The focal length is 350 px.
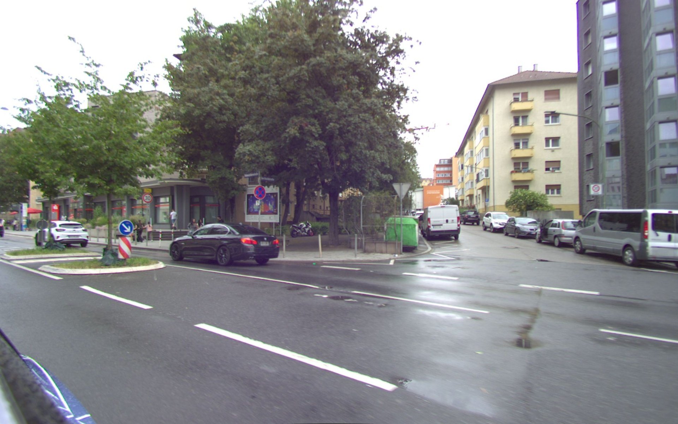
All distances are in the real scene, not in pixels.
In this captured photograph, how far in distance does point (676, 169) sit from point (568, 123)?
2702 centimetres

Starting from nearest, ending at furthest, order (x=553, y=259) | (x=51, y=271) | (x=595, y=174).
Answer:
1. (x=51, y=271)
2. (x=553, y=259)
3. (x=595, y=174)

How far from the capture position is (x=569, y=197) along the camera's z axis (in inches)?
1737

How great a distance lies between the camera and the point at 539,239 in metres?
20.5

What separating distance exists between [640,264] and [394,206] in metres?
8.53

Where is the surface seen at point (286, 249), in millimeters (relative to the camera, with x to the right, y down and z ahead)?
(-1581, 1252, 11791)

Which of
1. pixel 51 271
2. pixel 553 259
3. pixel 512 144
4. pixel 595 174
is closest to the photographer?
pixel 51 271

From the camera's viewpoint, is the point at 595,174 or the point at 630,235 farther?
the point at 595,174

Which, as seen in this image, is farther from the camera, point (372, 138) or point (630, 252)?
point (372, 138)

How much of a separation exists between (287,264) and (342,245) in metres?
7.13

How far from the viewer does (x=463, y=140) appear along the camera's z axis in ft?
251

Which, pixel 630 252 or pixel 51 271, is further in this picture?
pixel 630 252

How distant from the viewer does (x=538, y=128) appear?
4520cm

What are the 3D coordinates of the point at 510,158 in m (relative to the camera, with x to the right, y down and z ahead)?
(23.03, -6.65, 45.81)

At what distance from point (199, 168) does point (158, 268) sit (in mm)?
9179

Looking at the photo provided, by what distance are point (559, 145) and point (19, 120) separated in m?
51.4

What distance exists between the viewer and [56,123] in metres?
10.2

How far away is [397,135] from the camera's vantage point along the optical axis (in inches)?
655

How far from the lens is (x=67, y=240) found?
20.1 metres

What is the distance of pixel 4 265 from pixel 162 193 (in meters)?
21.7

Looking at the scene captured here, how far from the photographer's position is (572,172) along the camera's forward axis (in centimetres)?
4408

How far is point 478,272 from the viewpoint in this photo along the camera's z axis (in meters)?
9.96

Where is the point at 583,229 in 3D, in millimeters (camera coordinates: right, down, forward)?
(10701, 791, 15077)
